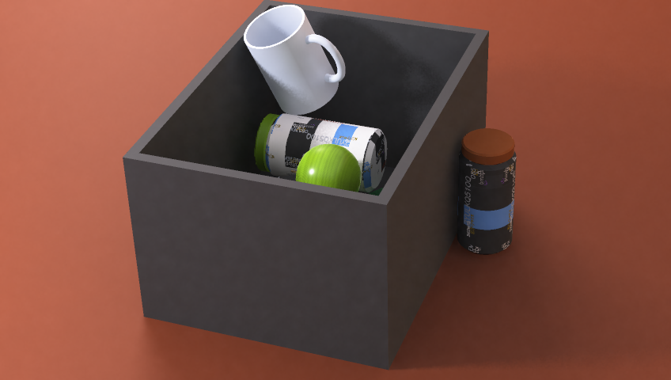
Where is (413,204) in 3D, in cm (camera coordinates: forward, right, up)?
(153.7, 8.5, -1.6)

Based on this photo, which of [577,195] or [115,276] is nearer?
[115,276]

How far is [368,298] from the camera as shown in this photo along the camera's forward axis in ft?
4.957

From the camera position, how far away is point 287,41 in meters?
1.703

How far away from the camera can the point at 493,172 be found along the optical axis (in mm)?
1655

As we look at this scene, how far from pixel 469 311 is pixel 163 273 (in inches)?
13.98

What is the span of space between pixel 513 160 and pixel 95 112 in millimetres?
675

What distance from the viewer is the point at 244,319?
1.592 meters

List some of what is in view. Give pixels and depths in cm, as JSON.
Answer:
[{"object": "jar", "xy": [486, 191], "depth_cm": 166.9}]

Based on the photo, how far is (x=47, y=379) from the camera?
61.41 inches

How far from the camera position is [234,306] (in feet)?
5.206

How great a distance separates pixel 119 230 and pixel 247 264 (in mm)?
306

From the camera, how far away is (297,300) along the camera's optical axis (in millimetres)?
1548

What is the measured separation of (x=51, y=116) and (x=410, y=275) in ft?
2.304

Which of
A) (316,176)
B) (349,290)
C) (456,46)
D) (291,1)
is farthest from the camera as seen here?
(291,1)

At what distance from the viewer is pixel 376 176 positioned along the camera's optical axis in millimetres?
1754

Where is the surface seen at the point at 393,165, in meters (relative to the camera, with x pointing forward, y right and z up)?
(1.890, 0.078, 0.032)

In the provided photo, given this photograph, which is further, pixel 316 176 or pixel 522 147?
pixel 522 147
